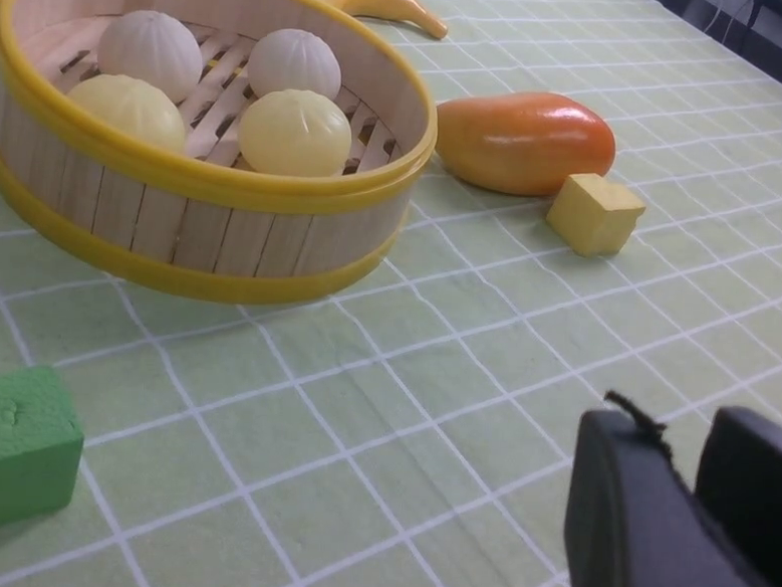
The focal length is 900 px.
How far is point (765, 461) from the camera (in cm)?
10.1
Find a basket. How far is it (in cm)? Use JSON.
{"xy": [215, 231], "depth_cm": 38.2}
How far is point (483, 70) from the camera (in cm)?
70.9
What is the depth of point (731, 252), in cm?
59.4
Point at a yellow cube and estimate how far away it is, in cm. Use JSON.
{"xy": [593, 214], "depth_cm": 52.1}
